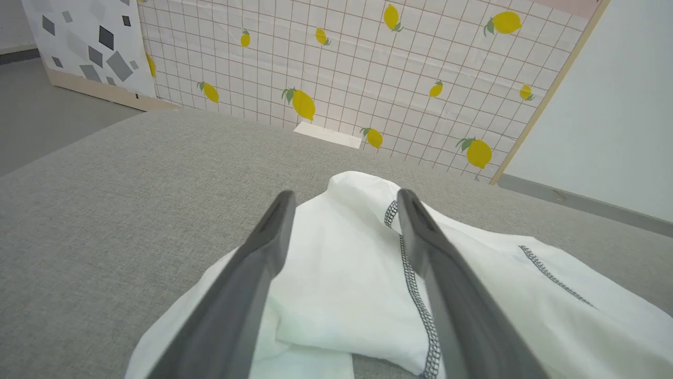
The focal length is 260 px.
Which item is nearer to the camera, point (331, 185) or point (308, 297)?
point (308, 297)

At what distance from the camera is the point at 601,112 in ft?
2.765

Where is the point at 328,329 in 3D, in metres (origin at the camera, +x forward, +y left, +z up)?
(0.142, 0.004, -0.083)

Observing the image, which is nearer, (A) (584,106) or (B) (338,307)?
(B) (338,307)

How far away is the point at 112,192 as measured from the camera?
0.711 feet

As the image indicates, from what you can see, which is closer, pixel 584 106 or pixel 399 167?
pixel 399 167

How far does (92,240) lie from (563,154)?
4.272 ft

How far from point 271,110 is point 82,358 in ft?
2.793

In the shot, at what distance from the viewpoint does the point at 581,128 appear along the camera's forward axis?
886mm

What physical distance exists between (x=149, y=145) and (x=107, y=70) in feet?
3.277

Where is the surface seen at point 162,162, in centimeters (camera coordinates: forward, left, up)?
(26.0, 17.8, 1.7)

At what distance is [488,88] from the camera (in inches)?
28.22

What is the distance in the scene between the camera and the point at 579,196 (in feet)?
3.383

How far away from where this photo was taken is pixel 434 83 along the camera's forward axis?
74.0cm

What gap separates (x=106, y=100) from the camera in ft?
3.397

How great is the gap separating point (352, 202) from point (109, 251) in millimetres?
182

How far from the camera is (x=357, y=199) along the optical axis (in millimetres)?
220
